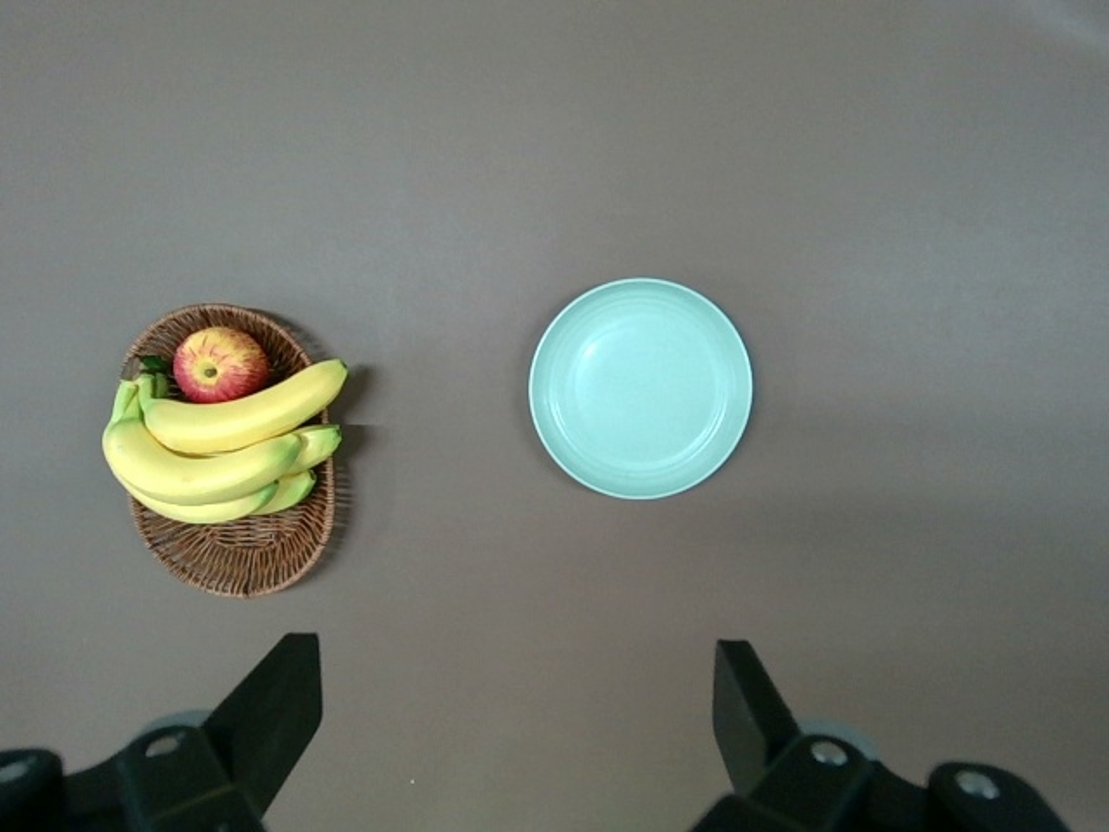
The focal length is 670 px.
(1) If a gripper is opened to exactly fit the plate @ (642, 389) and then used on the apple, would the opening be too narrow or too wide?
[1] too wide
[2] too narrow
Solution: 1
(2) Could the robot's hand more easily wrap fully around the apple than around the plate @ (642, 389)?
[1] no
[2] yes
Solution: 2
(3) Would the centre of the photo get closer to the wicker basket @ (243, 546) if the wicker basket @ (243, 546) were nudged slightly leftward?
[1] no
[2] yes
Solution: 1
